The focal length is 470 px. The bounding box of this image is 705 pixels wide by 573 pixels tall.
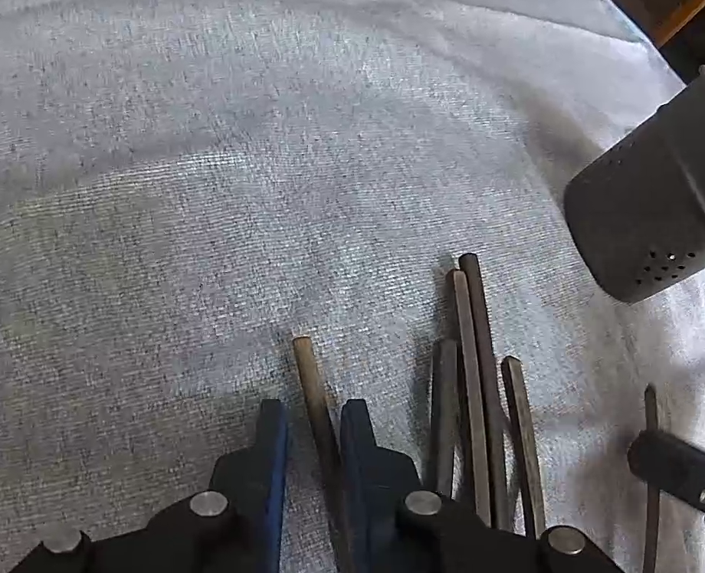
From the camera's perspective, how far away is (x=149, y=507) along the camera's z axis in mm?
104

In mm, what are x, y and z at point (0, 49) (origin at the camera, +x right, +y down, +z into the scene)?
(-137, -97, 131)

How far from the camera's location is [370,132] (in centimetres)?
18.2

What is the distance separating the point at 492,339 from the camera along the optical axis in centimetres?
16.7

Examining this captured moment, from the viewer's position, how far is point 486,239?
186mm

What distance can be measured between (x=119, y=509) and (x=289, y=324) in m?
0.072

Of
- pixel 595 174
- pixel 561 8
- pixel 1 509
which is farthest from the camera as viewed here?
pixel 561 8

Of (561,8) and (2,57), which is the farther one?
(561,8)

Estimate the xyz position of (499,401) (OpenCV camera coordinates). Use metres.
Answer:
(0.050, 0.038, 0.151)

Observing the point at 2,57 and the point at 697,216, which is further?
the point at 697,216

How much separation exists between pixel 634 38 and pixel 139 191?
564 millimetres

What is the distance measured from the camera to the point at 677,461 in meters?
0.139

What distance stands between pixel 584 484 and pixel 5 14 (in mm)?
314

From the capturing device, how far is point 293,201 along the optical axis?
156 millimetres

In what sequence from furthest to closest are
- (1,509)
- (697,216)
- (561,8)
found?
(561,8) > (697,216) > (1,509)

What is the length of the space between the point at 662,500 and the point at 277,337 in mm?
206

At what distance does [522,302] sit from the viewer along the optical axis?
0.592 feet

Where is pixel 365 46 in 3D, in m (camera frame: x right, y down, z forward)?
(0.008, -0.114, 0.204)

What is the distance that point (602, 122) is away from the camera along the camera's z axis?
0.279m

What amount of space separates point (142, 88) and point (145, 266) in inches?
2.85

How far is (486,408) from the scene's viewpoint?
14.9 cm

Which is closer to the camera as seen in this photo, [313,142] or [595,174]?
[313,142]

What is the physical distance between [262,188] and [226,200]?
0.53 inches
